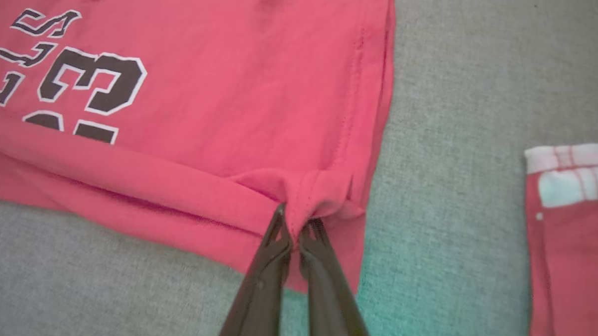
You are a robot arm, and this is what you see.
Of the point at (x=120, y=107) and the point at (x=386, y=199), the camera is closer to the point at (x=386, y=199).
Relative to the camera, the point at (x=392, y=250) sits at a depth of 0.113 m.
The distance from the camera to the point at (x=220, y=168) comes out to 0.129 m.
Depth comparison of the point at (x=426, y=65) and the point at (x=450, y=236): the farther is the point at (x=426, y=65).
